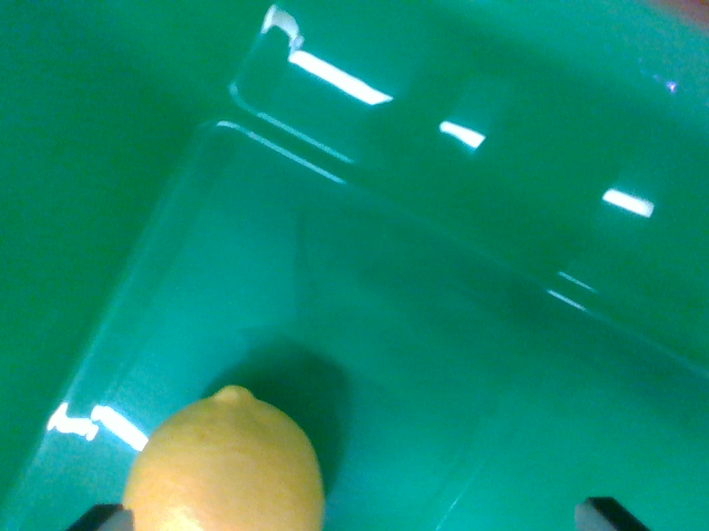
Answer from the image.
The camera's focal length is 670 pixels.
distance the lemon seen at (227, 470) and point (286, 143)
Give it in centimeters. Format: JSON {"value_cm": 10}
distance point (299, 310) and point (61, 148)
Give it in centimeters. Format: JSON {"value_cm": 8}
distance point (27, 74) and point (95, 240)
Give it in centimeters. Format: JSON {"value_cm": 7}
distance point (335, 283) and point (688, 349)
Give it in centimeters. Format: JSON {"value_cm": 11}
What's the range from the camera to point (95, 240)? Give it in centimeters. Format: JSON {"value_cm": 19}
